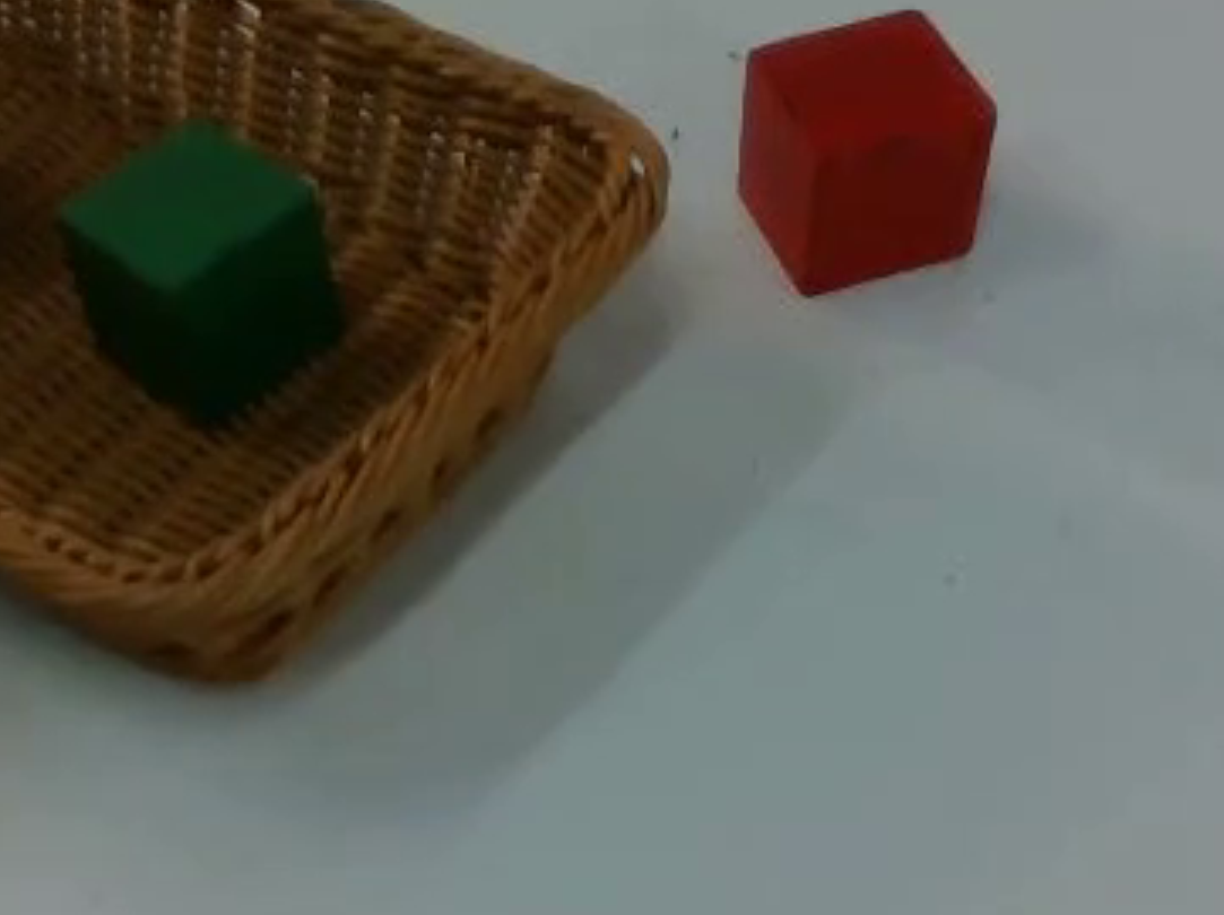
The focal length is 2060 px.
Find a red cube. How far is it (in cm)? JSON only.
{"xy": [862, 147], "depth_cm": 52.3}
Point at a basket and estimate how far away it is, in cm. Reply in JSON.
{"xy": [249, 618], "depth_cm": 46.1}
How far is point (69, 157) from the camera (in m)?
0.61
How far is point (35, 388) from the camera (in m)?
0.55
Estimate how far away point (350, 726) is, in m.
0.48
